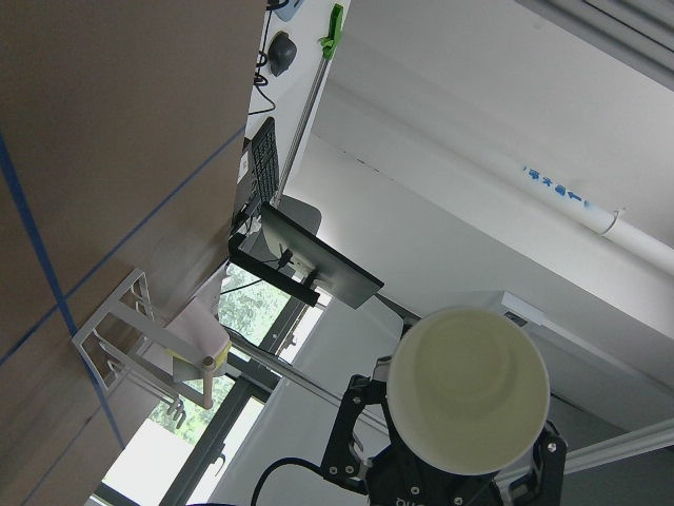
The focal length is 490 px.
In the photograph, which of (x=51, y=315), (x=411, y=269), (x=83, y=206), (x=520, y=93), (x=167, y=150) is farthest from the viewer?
(x=411, y=269)

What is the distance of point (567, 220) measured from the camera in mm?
2561

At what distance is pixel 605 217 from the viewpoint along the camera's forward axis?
2.441 meters

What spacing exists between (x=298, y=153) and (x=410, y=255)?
1.269m

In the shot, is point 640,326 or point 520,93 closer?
point 640,326

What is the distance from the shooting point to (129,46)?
44.1 cm

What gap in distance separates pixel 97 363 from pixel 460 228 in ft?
6.492

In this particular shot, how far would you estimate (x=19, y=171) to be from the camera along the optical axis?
399 mm

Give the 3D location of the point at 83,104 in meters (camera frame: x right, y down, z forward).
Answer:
(-0.222, -0.132, 0.427)

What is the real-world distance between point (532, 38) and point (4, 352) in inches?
98.54

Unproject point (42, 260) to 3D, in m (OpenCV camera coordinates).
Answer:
(-0.298, 0.005, 0.493)

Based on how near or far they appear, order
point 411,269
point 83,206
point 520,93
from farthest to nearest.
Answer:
point 411,269, point 520,93, point 83,206

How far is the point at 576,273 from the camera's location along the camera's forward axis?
2402 mm

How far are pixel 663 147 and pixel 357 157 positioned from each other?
4.986 feet

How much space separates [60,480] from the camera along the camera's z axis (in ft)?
2.937

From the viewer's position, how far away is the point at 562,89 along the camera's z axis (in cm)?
244.0

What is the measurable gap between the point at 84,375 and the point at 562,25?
2.559 ft

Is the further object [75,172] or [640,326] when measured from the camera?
[640,326]

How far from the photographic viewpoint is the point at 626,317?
2.378 metres

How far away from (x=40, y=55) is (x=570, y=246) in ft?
8.338

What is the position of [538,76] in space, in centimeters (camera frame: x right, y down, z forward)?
(100.8, -89.8, 245.1)

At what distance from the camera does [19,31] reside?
329 millimetres

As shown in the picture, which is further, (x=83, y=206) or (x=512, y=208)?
(x=512, y=208)
